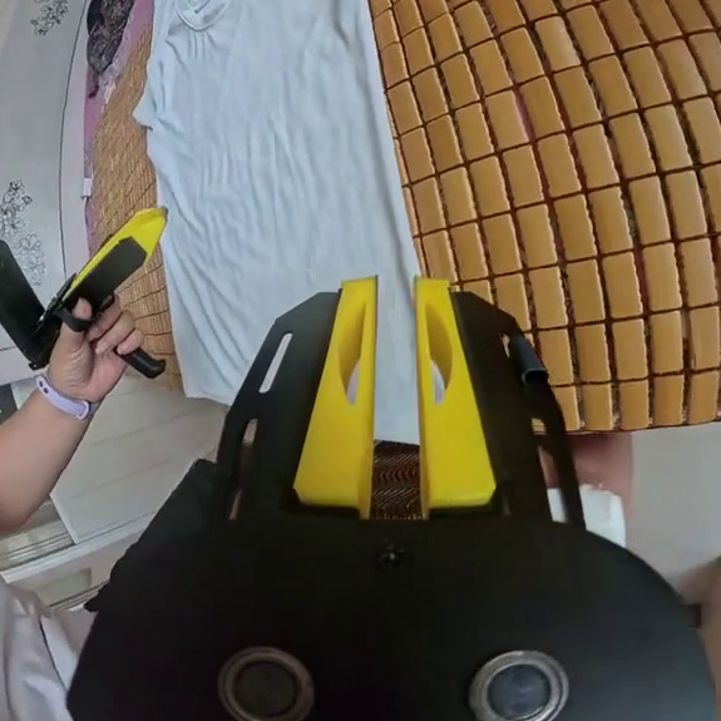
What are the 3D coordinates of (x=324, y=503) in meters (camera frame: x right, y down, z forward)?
(-0.007, 0.027, 0.066)

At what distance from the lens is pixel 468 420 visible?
0.073 meters

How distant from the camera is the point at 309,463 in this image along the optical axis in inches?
2.78

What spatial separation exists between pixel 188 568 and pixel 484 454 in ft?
0.188

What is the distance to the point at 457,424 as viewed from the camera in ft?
0.239

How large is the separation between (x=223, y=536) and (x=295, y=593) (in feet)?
0.052

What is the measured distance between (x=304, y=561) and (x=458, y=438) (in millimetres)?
38

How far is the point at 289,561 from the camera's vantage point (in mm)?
52

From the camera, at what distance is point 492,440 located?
0.069m

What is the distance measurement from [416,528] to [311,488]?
0.022m

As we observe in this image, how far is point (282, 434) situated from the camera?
0.075 metres

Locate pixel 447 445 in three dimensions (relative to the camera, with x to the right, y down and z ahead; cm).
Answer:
(1.7, 1.8, 7.0)

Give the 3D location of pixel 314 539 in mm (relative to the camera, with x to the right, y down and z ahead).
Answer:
(-8, 29, 55)

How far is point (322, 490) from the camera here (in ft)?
0.219

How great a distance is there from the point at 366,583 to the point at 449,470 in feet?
0.089

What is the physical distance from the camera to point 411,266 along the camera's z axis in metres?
0.246

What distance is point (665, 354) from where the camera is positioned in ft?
0.507
